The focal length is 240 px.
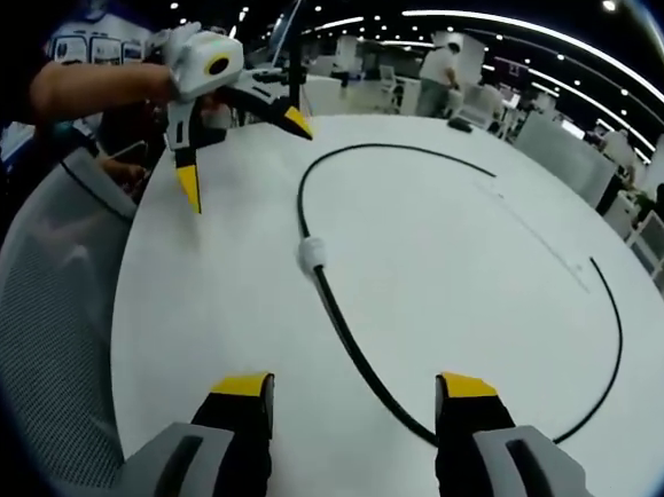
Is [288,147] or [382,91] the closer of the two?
[288,147]

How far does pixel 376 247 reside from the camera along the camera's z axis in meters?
0.252

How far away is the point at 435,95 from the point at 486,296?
3867 mm

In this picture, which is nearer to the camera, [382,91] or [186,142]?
[186,142]

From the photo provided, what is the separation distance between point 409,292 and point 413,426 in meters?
0.120

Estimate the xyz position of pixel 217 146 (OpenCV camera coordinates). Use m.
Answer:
(-0.258, -0.231, 0.467)

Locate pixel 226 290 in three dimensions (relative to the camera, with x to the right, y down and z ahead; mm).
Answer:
(-96, 37, 203)

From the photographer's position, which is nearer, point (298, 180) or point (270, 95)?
point (270, 95)

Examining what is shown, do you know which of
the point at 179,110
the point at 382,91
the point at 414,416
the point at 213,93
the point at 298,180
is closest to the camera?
the point at 414,416

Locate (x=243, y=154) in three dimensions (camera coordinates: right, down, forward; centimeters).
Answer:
(-17.2, -18.4, 42.4)

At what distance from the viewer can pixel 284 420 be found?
12.9 centimetres

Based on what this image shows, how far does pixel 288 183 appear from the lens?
34.0 centimetres

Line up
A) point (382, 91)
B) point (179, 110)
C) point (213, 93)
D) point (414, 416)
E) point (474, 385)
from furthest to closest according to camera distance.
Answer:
point (382, 91), point (213, 93), point (179, 110), point (414, 416), point (474, 385)

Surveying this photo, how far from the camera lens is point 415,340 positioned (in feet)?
0.578

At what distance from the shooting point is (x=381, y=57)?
13.358 ft

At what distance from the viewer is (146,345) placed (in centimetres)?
15.3

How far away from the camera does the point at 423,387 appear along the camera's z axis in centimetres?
14.7

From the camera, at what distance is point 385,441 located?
11.9cm

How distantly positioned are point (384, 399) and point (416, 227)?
20.4 cm

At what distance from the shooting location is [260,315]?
188 mm

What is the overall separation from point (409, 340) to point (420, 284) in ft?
0.203

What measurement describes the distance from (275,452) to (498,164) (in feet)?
2.430

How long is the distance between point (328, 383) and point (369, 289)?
0.092 m
